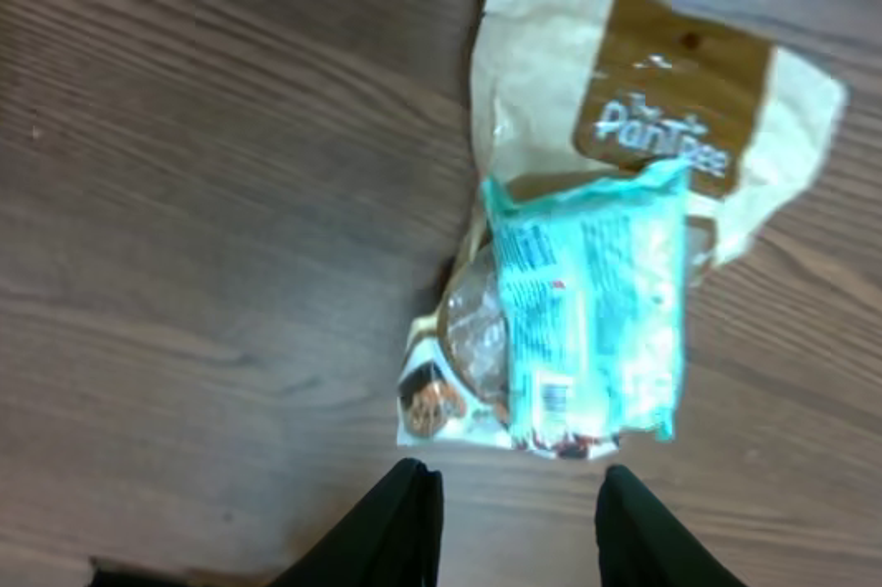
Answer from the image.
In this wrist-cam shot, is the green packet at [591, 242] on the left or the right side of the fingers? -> right
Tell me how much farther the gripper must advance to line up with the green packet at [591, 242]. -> Roughly 4.7 inches ahead of the tips.
